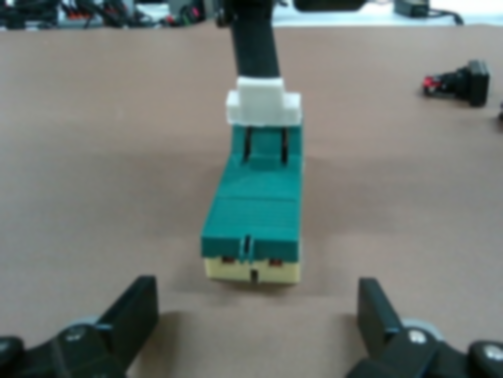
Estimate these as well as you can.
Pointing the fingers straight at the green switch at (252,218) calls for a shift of 1 millimetre left and 40 millimetres up.
